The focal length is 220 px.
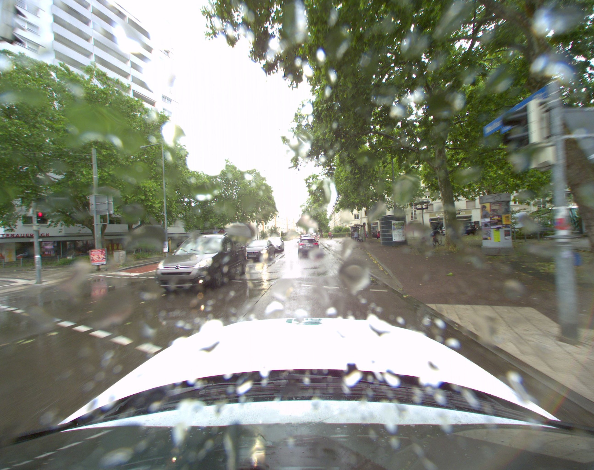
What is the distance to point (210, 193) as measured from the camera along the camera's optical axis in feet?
151

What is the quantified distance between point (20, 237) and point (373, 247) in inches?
1731

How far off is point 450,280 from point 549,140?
4.28 metres

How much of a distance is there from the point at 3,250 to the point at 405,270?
48.2m

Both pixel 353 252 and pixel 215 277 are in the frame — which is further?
pixel 353 252

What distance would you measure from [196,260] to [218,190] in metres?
49.6

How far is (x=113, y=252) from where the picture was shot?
13.9m

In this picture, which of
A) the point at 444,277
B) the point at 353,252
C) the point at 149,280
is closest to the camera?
the point at 149,280

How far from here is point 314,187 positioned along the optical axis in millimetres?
26457

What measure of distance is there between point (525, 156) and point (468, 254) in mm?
9726

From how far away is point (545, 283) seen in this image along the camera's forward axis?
5.45 m

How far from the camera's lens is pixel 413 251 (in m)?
14.5

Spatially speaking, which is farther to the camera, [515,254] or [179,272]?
[515,254]

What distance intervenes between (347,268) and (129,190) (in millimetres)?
22559

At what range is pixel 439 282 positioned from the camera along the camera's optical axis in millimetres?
6231

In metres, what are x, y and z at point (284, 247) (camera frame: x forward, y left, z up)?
(25.50, 1.91, -1.53)

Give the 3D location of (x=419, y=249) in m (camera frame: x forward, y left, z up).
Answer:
(15.18, -8.06, -1.07)

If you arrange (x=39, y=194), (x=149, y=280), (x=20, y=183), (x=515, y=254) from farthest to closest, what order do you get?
(x=39, y=194)
(x=20, y=183)
(x=515, y=254)
(x=149, y=280)

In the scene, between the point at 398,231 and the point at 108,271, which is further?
the point at 398,231

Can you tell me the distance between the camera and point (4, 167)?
59.9ft

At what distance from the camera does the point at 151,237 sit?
45.7 metres

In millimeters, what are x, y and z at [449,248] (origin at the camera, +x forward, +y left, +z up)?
(13351, -8933, -903)

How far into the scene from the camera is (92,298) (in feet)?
40.1
